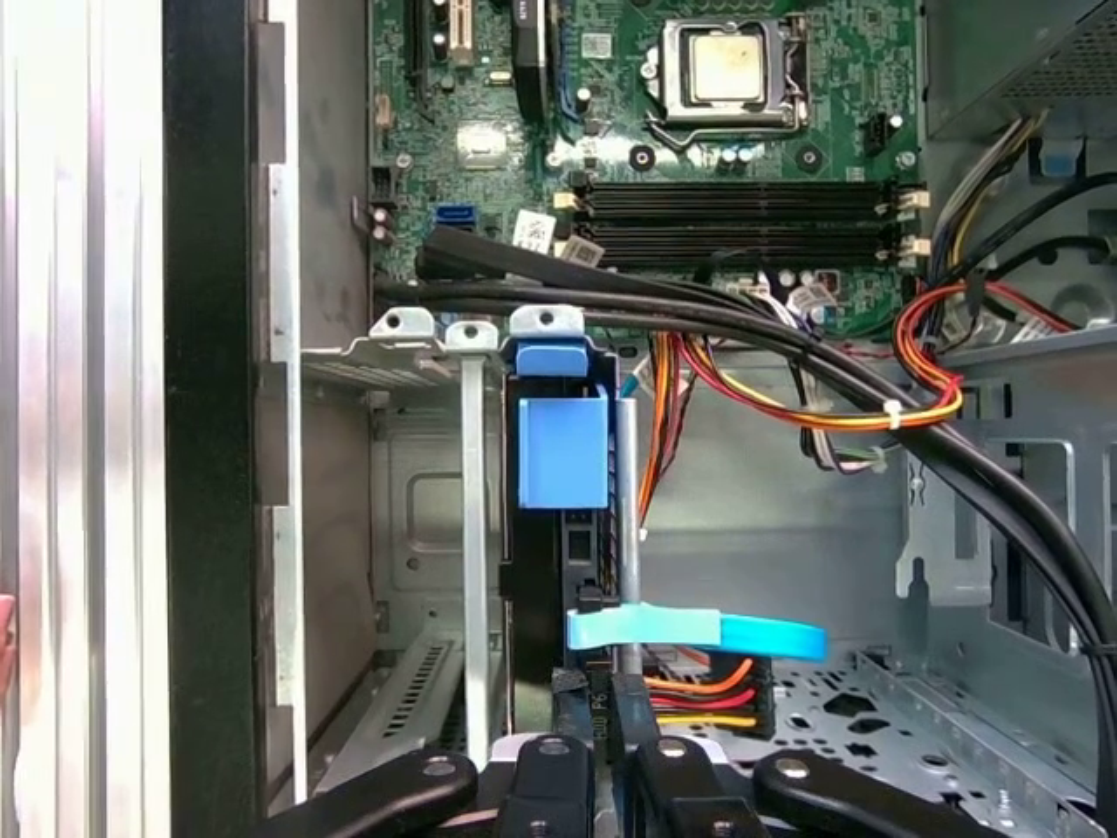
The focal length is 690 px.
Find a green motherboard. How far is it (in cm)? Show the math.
Position in the image: (451, 138)
Opposite edges: (370, 138), (917, 138)
Size in the image = 917 - 370 = 547 px
Physical size ≈ 24.7 cm
Distance from the camera = focal length · physical size / size in the image = 690 · 24.7 / 547 = 31.2 cm
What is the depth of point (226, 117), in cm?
14.7
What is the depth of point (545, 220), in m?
0.236
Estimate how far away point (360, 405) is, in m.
0.299
